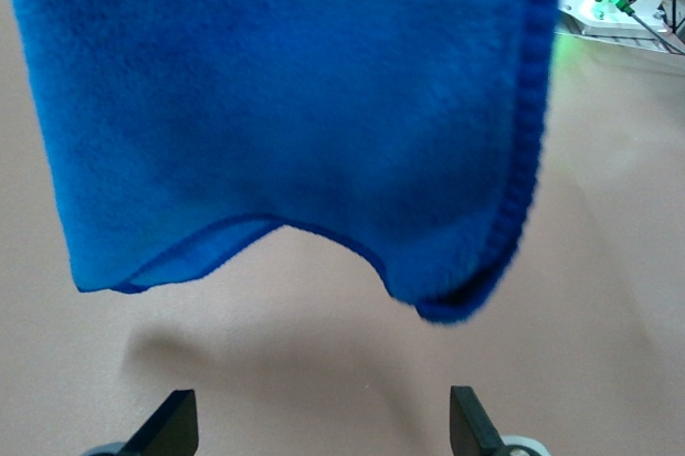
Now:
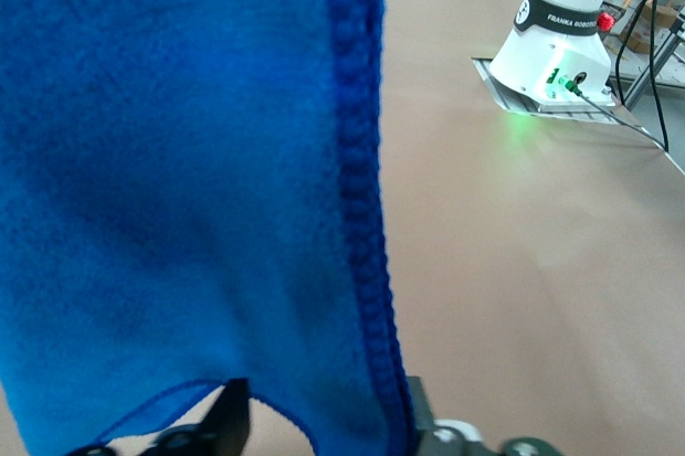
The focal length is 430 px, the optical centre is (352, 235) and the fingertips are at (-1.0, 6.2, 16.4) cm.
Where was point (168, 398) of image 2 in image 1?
[211, 240]
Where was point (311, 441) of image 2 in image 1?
[372, 263]
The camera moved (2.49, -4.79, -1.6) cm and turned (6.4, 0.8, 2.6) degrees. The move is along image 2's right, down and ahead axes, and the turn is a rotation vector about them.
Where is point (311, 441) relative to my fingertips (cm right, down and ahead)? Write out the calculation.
In image 1: (372, 263)
Lens distortion: small
With the camera's turn undone = (372, 263) rotated by (-6.4, -0.8, -2.6) degrees = (369, 311)
Disparity in y = 311 - 441 = -130 px
Pixels from centre = 311 - 235 = 76 px
Depth = (focal length * move down - pixels from centre * move ahead) / disparity = (430 * (-4.79) - 76 * (-1.6)) / (-130) = (-2059.7 - (-121.6)) / (-130) = -1938.1 / (-130) = 14.9 cm
Right of the camera = (x - centre x) * depth / focal length = (311 - 352) * 14.9 / 430 = -1.4 cm
Down from the camera = (y - centre y) * depth / focal length = (441 - 235) * 14.9 / 430 = 7.1 cm
From the fingertips = (right, down, depth) - fingertips = (-1.4, 7.1, 14.9) - (-1.0, 6.2, 16.4) = (-0.4, 0.9, -1.5) cm
If I closed now, would that point be between the fingertips? yes
